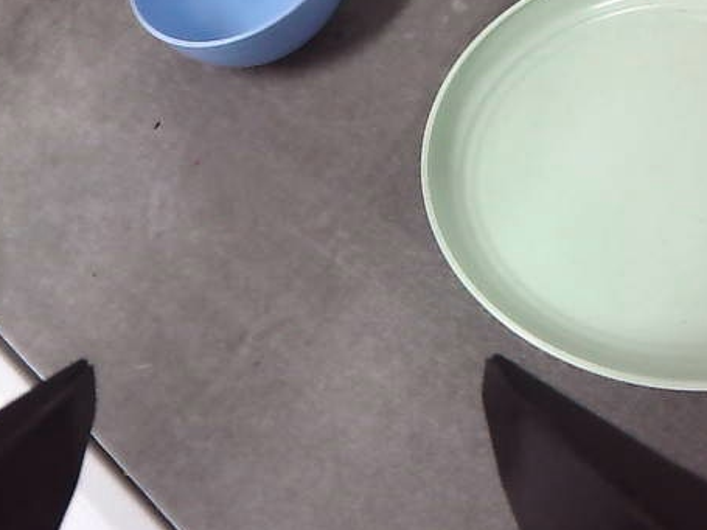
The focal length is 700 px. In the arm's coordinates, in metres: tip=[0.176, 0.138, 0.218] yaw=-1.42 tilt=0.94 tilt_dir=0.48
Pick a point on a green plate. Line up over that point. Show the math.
Green plate: at (617, 165)
Going straight down, the gripper lands at: (480, 506)
Gap right in the image ≈ 0.078 m
Gap up in the image ≈ 0.139 m
Image right, in the arm's axes = (cos(yaw), sin(yaw)) = (cos(-1.42), sin(-1.42)) = (0.150, -0.989)
Image up, in the arm's axes = (-sin(yaw), cos(yaw)) = (0.989, 0.150)
Move = gap right * image right + gap up * image up = 0.078 * (0.150, -0.989) + 0.139 * (0.989, 0.150) = (0.149, -0.056) m
New position = tip + move = (0.176, 0.138) + (0.149, -0.056) = (0.325, 0.082) m
Length of the move = sqrt(0.149^2 + (-0.056)^2) = 0.159 m
Lined up already (within 0.02 m)? 0.159 >= 0.02, so no
